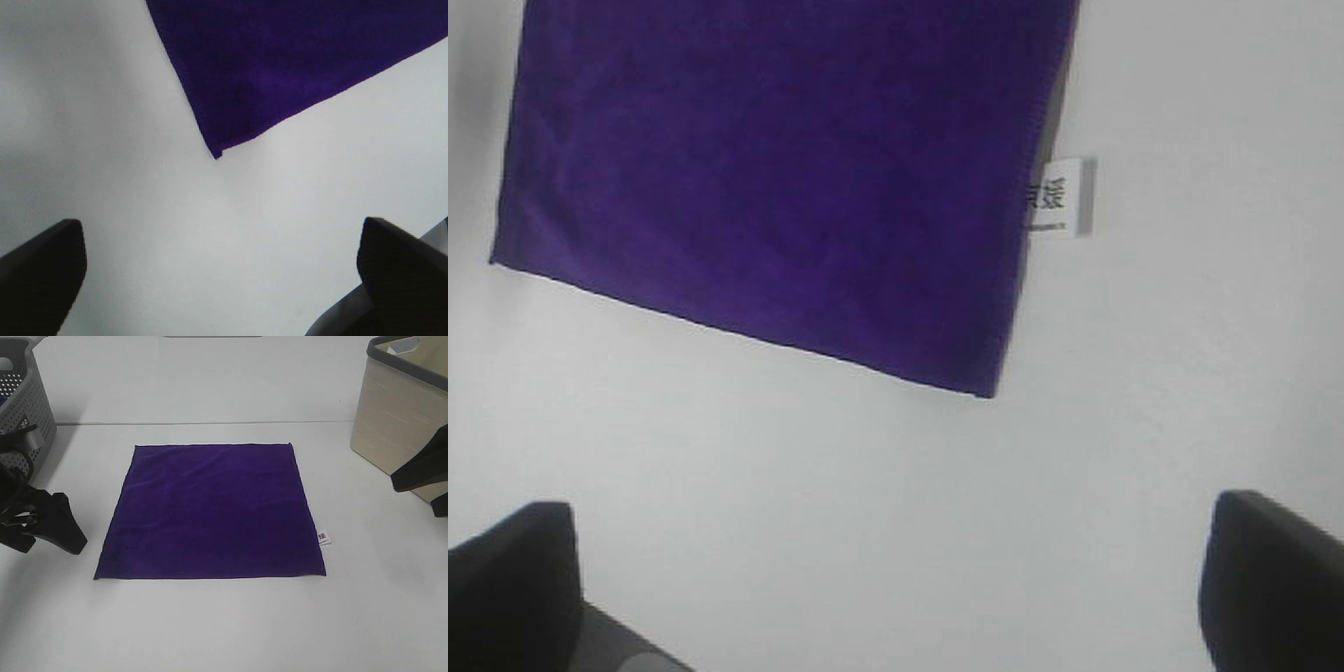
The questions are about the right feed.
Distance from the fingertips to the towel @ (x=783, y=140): 24.1 centimetres.
